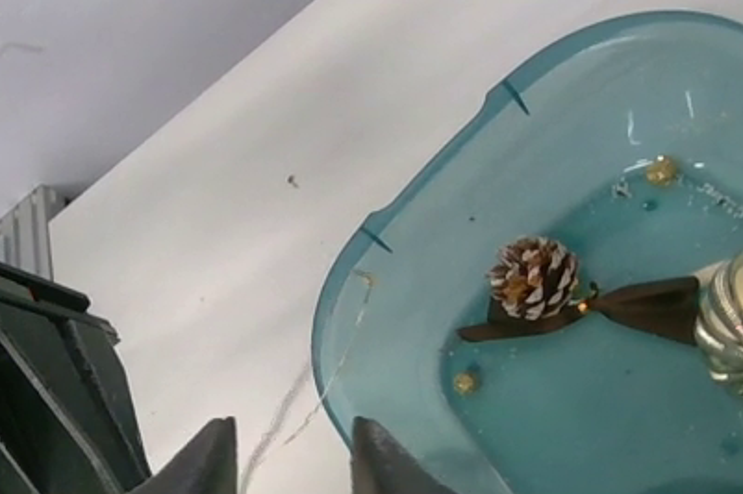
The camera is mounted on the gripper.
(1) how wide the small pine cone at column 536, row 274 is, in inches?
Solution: 1.7
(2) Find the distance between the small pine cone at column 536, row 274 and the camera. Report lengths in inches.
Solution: 14.4
